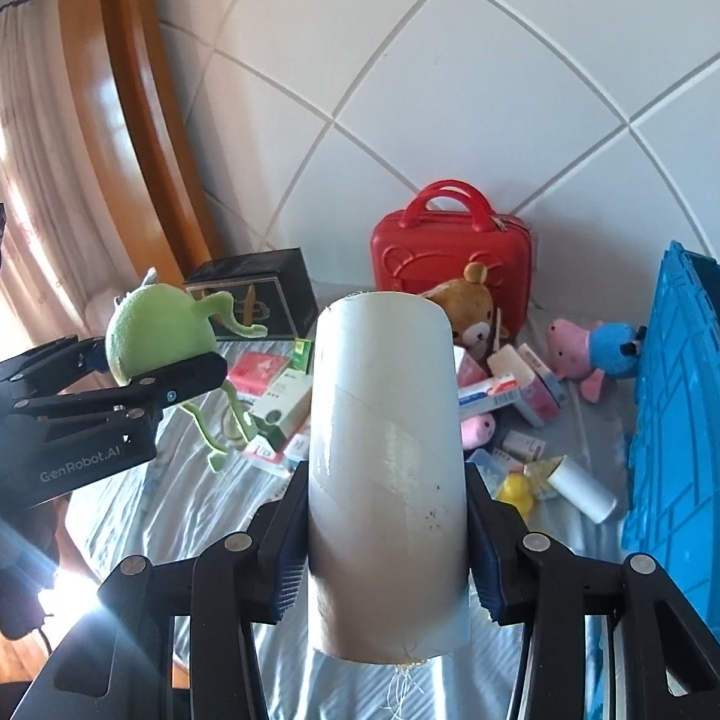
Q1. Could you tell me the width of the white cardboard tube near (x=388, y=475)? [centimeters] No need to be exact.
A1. 4 cm

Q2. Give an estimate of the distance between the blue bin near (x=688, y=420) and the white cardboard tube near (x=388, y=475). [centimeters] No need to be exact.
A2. 30 cm

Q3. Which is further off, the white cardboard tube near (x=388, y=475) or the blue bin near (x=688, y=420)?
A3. The blue bin

